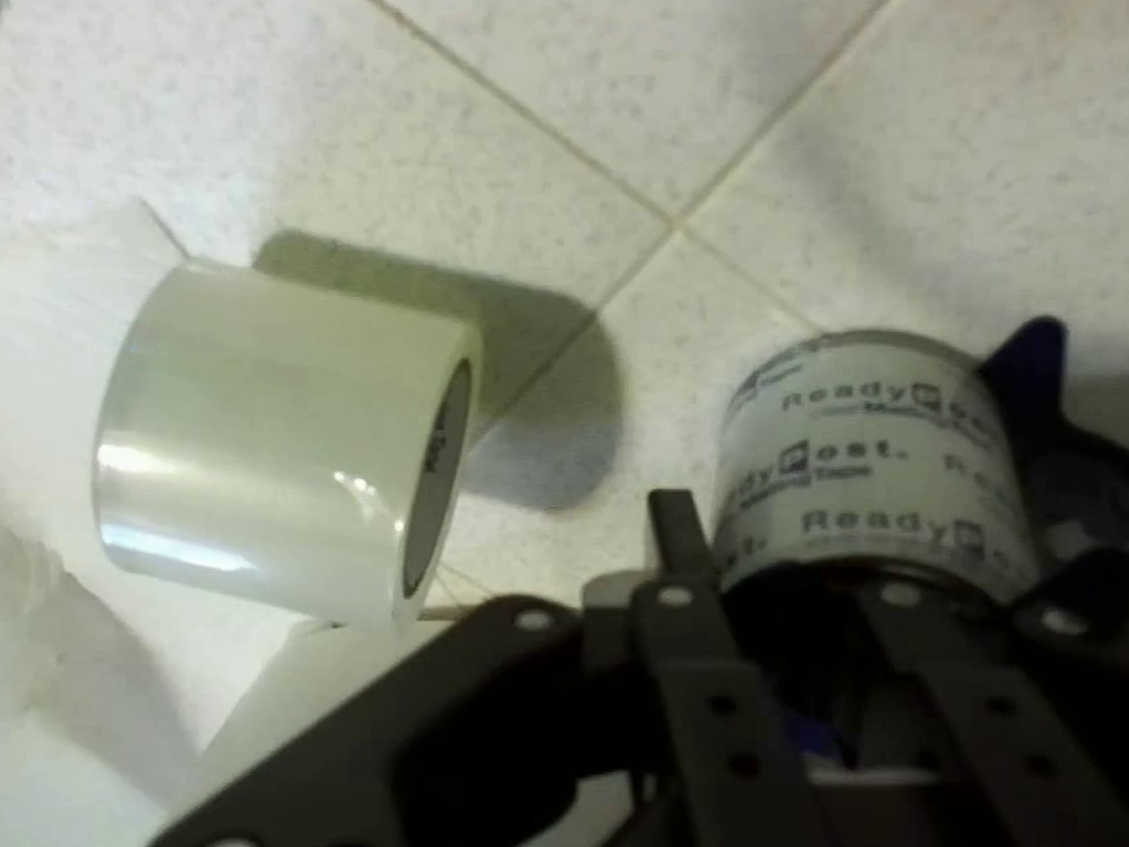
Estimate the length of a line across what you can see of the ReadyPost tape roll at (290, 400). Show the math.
Real size ≈ 5.3 cm
Edge pixels: (244, 597), (318, 289)
Size in the image = √((318 − 244)² + (597 − 289)²) = 317 px
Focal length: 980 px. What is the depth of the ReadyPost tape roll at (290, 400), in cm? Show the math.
Distance from the camera = focal length × real size / size in the image = 980 × 5.3 / 317 = 16.4 cm
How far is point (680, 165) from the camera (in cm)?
15.7
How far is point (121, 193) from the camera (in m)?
0.18
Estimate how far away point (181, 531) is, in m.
0.16
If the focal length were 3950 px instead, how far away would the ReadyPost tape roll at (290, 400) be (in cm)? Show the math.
Distance from the camera = focal length × real size / size in the image = 3950 × 5.3 / 317 = 66.0 cm
